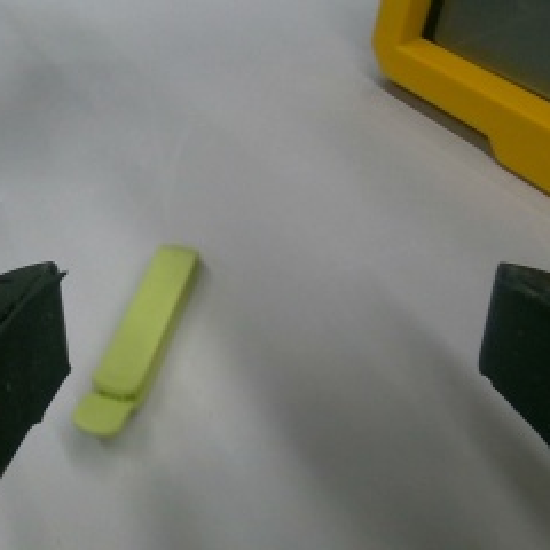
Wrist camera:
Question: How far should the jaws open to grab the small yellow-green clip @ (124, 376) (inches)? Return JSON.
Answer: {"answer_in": 0.6}

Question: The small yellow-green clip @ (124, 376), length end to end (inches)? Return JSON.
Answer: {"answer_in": 2.4}

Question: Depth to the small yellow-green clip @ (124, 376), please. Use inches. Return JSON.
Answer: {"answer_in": 5.2}

